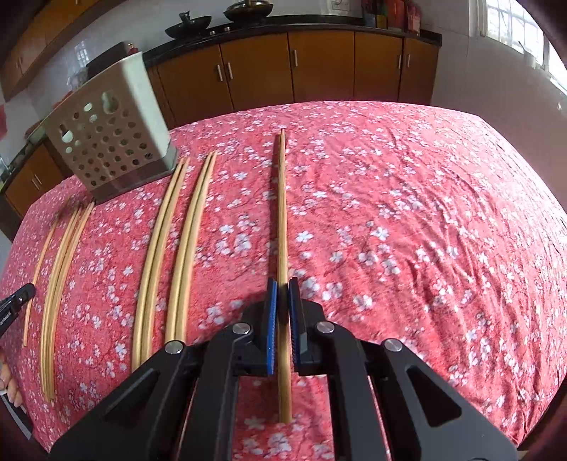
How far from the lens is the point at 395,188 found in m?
0.176

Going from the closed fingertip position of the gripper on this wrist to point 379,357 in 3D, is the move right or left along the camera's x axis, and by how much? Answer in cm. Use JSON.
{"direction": "right", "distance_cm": 3.4}

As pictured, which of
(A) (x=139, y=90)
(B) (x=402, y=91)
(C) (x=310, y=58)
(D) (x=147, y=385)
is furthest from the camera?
(B) (x=402, y=91)

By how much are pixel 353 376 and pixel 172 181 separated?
22.3cm

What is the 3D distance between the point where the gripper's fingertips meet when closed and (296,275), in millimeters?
13

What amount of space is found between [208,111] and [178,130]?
1.080 metres

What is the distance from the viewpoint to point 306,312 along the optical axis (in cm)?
9.2

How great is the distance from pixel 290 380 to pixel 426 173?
22.1cm

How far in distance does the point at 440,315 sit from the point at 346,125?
24.0 centimetres

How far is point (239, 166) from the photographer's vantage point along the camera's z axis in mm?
213

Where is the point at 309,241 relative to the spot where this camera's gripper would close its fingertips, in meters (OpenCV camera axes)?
(0.017, -0.029, 0.021)

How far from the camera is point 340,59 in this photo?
101.2cm

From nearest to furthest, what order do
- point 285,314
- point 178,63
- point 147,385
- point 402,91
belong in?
point 147,385 → point 285,314 → point 178,63 → point 402,91

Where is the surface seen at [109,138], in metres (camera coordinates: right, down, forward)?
(-0.180, -0.096, 0.158)

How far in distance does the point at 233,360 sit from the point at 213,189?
0.163 metres

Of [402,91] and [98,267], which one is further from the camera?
[402,91]

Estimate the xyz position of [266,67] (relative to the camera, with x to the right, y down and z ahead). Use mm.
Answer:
(-95, -938, 1009)

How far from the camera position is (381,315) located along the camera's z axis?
0.114 m

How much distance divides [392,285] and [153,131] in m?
0.250

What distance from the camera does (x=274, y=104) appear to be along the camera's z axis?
1.216 meters

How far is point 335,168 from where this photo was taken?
0.198 m

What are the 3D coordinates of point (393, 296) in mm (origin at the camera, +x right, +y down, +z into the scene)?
(69, 41, 119)

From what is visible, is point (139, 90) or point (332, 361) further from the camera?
point (139, 90)

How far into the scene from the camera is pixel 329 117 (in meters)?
0.269

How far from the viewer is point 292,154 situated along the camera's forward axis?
218 millimetres

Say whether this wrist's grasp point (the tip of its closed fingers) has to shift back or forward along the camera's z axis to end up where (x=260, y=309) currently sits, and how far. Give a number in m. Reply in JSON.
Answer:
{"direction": "back", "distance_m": 0.034}

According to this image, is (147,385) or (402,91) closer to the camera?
(147,385)
